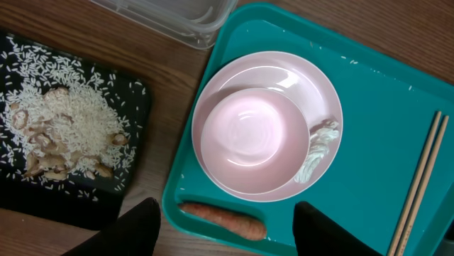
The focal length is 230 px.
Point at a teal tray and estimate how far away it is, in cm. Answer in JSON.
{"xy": [393, 96], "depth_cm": 30.6}
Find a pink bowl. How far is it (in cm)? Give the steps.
Location: (254, 143)
Edge pixels: (231, 188), (278, 93)
Apparent span = sqrt((278 - 231)^2 + (188 - 93)^2) = 106 px
Actual span ≈ 12.7 cm
Depth = focal length * actual span / apparent span = 230 * 12.7 / 106 = 27.6 cm
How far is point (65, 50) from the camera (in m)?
0.262
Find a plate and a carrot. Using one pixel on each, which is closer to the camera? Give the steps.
Plate: pixel (278, 71), depth ≈ 27.1 cm
Carrot: pixel (240, 224), depth ≈ 30.2 cm
Depths: 27.1 < 30.2
Closer: plate
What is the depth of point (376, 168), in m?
0.325
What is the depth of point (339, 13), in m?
0.281
